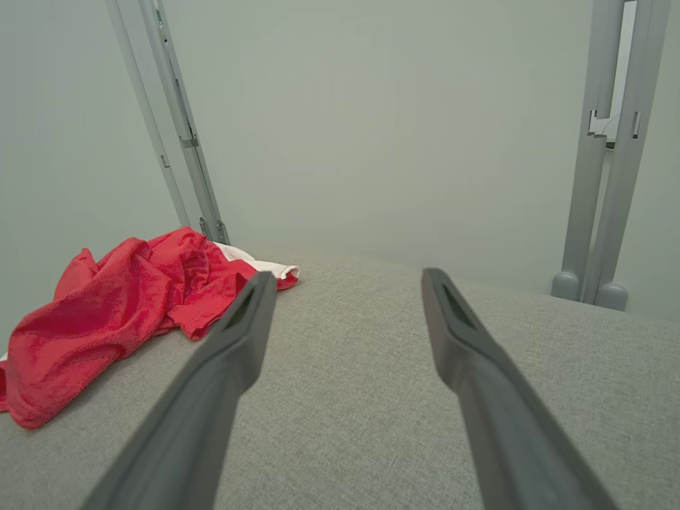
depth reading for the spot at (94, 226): 917 mm
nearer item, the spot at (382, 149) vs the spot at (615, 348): the spot at (615, 348)
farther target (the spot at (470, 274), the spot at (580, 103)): the spot at (470, 274)
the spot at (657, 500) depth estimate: 178 mm
